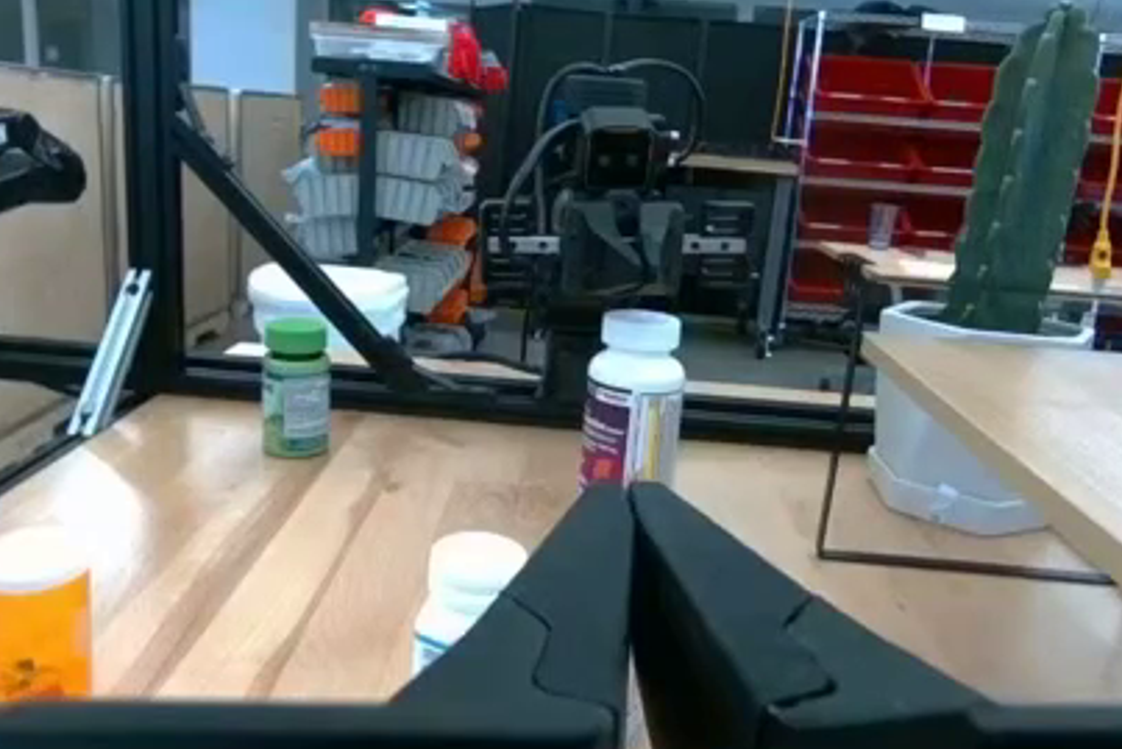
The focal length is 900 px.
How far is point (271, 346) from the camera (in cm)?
64.9
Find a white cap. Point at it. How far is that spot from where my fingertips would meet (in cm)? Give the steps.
Where the fingertips would meet: pixel (622, 517), depth ≈ 10.9 cm
White cap: pixel (633, 329), depth ≈ 59.4 cm
Forward = object depth − fingertip depth = 59.4 − 10.9 = 48.5 cm
Right of the fingertips ≈ 5.4 cm
Down from the fingertips ≈ -4.1 cm
Total distance = √(forward² + right² + down²) = √(48.5² + 5.4² + (-4.1)²) = 49.0 cm
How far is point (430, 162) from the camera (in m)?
2.912
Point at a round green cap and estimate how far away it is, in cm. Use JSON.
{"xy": [293, 332], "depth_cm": 64.7}
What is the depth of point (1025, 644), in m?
0.483
